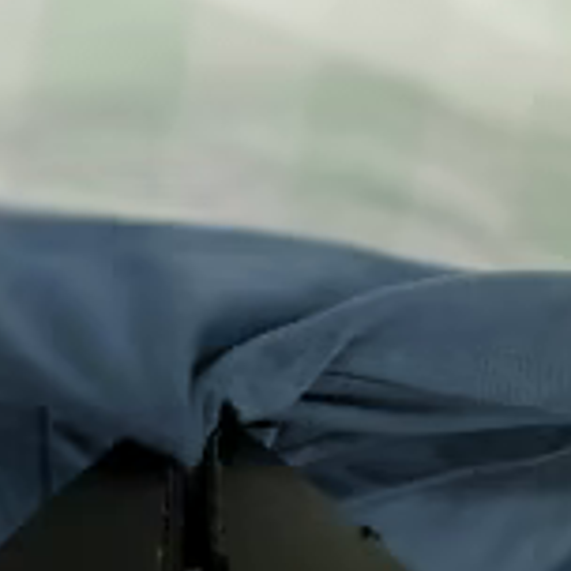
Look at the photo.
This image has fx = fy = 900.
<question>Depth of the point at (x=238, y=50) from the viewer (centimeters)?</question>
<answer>25.5 centimetres</answer>
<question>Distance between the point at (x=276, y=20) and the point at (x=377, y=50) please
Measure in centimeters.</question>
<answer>3.5 centimetres</answer>
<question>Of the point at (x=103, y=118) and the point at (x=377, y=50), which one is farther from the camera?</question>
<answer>the point at (x=377, y=50)</answer>
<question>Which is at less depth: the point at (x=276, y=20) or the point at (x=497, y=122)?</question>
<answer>the point at (x=276, y=20)</answer>
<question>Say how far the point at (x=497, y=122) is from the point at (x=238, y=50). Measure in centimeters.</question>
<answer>9.4 centimetres</answer>
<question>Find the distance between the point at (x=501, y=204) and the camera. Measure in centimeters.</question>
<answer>30.3 centimetres</answer>
